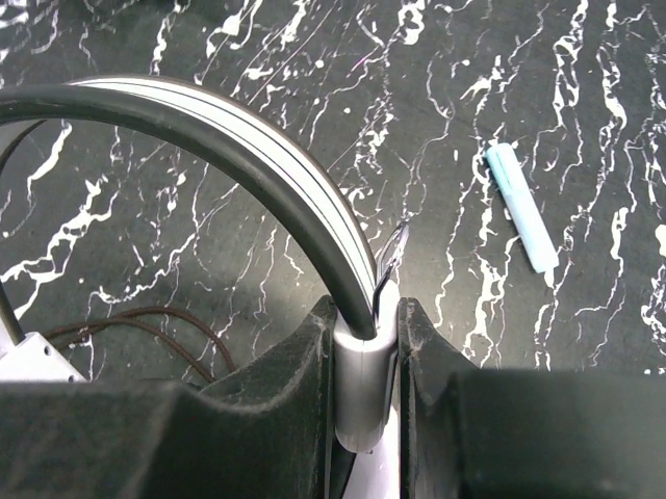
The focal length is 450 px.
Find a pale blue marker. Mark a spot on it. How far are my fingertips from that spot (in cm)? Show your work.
Where the fingertips would meet: pixel (369, 307), depth ≈ 14.9 cm
Pale blue marker: pixel (501, 156), depth ≈ 39.1 cm
Forward = object depth - fingertip depth = 39.1 - 14.9 = 24.2 cm
Right of the fingertips ≈ 10.1 cm
Down from the fingertips ≈ -10.2 cm
Straight-line distance = √(forward² + right² + down²) = √(24.2² + 10.1² + (-10.2)²) = 28.1 cm
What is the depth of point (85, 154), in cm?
34.0
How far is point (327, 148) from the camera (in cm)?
37.9
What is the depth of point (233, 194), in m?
0.356
